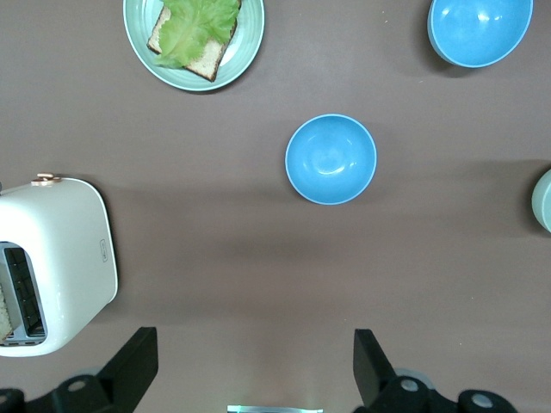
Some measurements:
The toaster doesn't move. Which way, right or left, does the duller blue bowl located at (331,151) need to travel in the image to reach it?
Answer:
left
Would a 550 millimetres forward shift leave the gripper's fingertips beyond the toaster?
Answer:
yes
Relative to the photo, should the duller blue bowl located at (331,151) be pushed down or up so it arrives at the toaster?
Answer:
down
